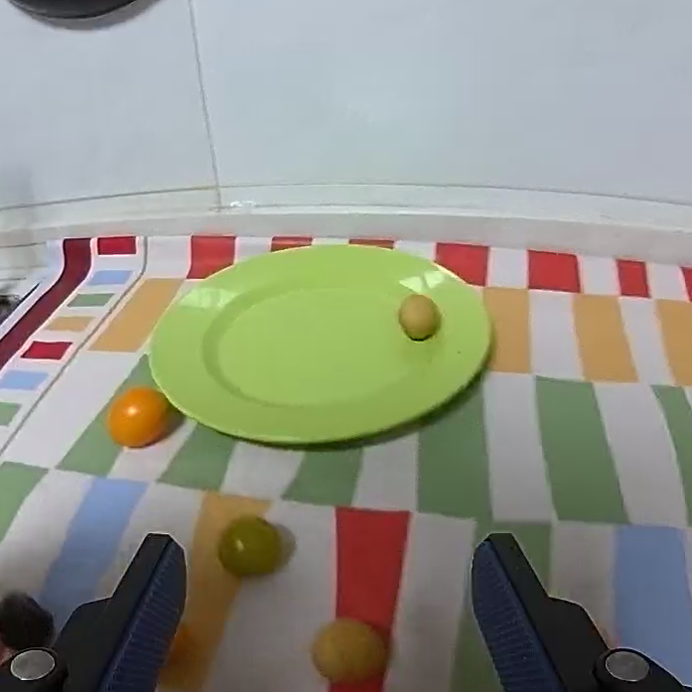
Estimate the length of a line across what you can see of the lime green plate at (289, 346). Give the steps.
True size ~ 21.5 cm
Opposite edges: (151, 363), (490, 325)
Size in the image = sqrt((490 - 151)**2 + (363 - 325)**2) = 341 px
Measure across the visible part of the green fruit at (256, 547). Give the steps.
True size ~ 2.8 cm
Opposite edges: (218, 547), (282, 547)
Size in the image = 282 - 218 = 64 px
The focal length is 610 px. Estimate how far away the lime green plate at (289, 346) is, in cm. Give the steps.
Depth = focal length * true size / size in the image = 610 * 21.5 / 341 = 38.5 cm
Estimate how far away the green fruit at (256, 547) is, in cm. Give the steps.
Depth = focal length * true size / size in the image = 610 * 2.8 / 64 = 26.7 cm
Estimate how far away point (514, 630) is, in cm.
8.7
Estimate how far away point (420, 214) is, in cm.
47.0
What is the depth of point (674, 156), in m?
0.407
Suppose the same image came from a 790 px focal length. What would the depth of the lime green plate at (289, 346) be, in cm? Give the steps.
Depth = focal length * true size / size in the image = 790 * 21.5 / 341 = 49.8 cm
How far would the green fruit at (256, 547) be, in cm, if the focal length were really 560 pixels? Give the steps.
Depth = focal length * true size / size in the image = 560 * 2.8 / 64 = 24.5 cm
